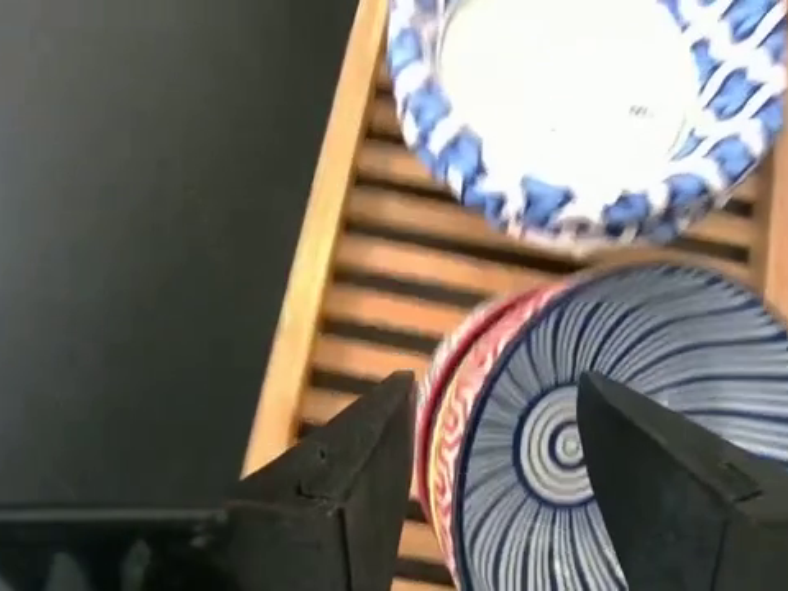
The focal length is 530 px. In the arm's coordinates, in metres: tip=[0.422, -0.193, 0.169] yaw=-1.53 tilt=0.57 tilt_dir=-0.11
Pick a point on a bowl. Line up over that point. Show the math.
Bowl: pixel (593, 107)
Spot straight below the gripper: (474, 398)
Gap right in the image: about 0.075 m
Gap up in the image: about 0.149 m
Image right, in the arm's axes = (cos(yaw), sin(yaw)) = (cos(-1.53), sin(-1.53)) = (0.041, -0.999)
Image up, in the arm's axes = (-sin(yaw), cos(yaw)) = (0.999, 0.041)
Move = gap right * image right + gap up * image up = 0.075 * (0.041, -0.999) + 0.149 * (0.999, 0.041) = (0.152, -0.069) m
New position = tip + move = (0.422, -0.193) + (0.152, -0.069) = (0.574, -0.262) m
Length of the move = sqrt(0.152^2 + (-0.069)^2) = 0.167 m
Lined up already (within 0.02 m)? 0.167 >= 0.02, so no
